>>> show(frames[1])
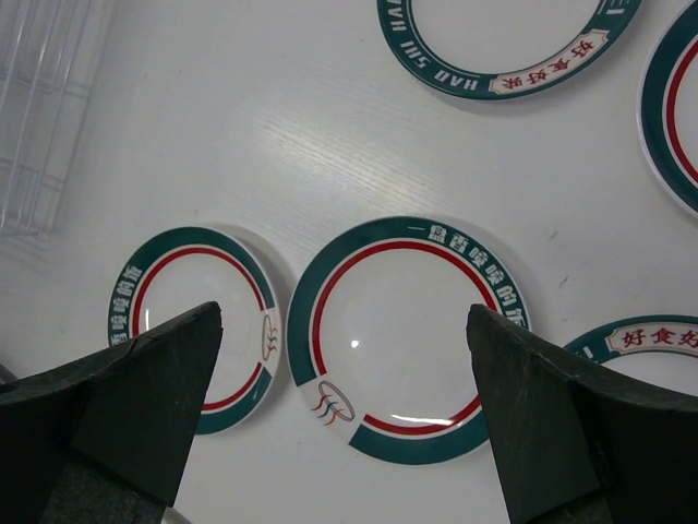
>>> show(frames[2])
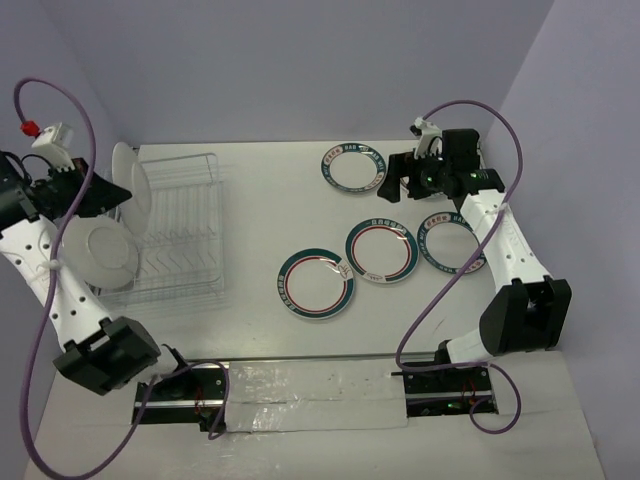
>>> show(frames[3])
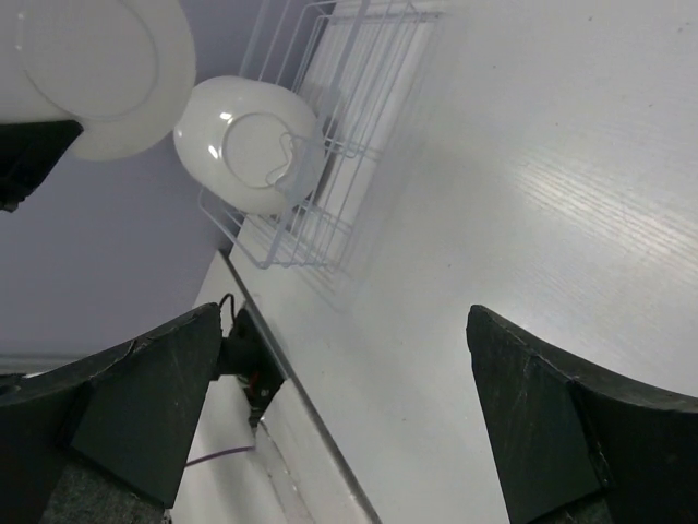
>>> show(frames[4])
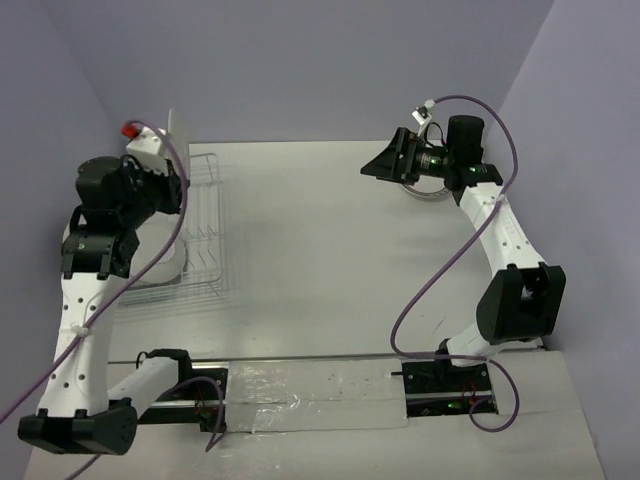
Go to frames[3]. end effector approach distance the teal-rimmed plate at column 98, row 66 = 29.1 cm
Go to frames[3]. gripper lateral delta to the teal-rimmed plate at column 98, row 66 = left by 22.8 cm
